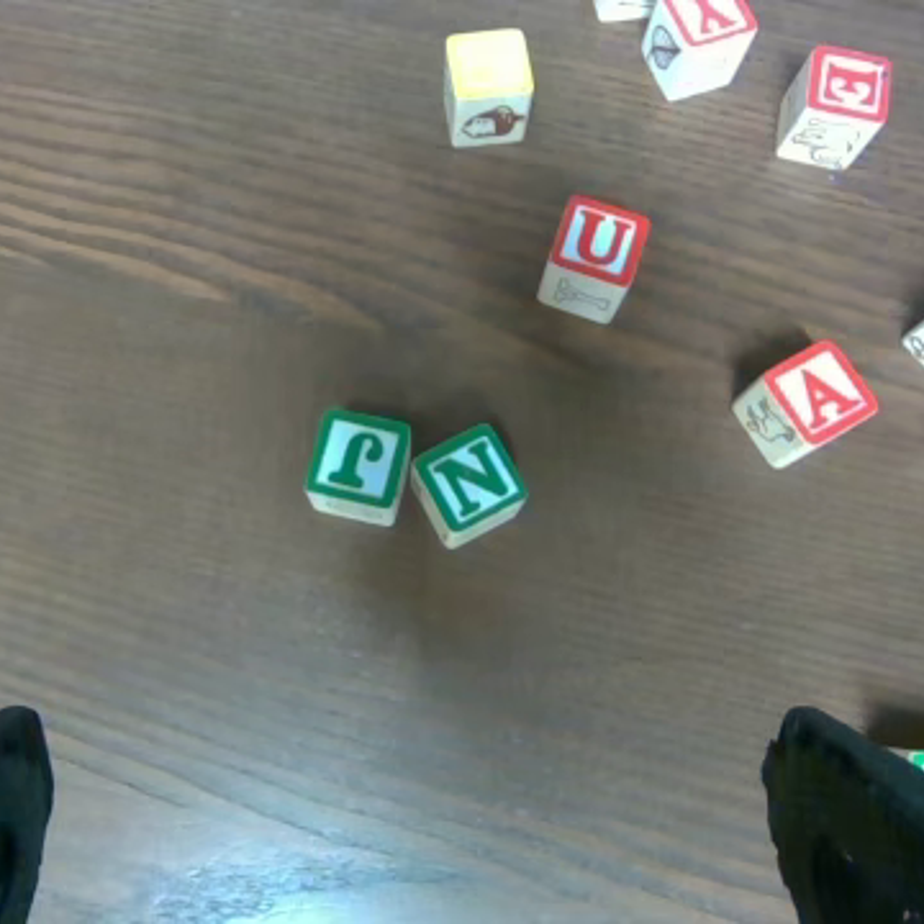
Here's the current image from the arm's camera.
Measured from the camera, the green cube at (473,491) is 27 centimeters away.
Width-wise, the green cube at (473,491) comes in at 3 centimeters.
